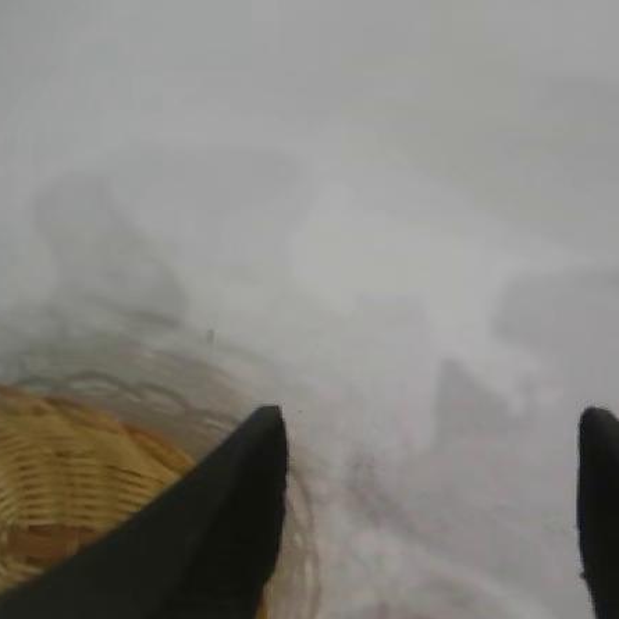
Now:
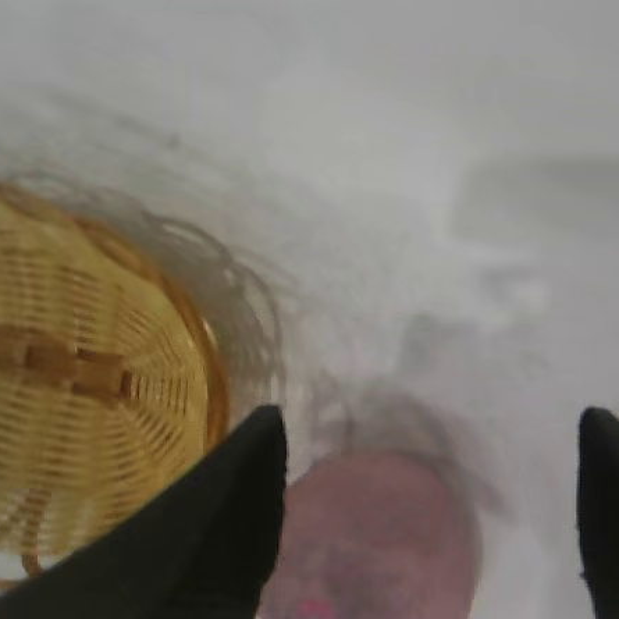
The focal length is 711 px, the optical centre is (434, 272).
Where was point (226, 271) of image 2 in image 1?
hidden
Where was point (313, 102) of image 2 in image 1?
[334, 297]
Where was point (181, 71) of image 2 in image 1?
[217, 278]
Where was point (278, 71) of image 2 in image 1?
[303, 272]
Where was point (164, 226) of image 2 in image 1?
[203, 418]
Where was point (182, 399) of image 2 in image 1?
hidden
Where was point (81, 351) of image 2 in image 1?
hidden
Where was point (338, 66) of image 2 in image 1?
[355, 264]
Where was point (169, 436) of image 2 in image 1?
out of view
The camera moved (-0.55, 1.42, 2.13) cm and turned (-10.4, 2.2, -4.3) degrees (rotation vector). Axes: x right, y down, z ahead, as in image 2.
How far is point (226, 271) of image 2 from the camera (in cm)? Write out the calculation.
In image 1: hidden, so can't triangulate
Depth by eye ≈ 23.1 cm
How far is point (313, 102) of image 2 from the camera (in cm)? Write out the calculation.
In image 1: (334, 297)
Lens distortion: small
With the camera's turn undone = (334, 297) rotated by (10.4, -2.2, 4.3) degrees = (308, 158)
Disparity in y = 158 − 102 = 56 px
Pixels from centre = 158 − 272 = -114 px
Depth = (focal length × move down − pixels from centre × move ahead) ÷ disparity = (711 × 1.42 − (-114) × 2.13) ÷ 56 = (1009.62 − (-242.82)) ÷ 56 = 1252.44 ÷ 56 = 22.4 cm
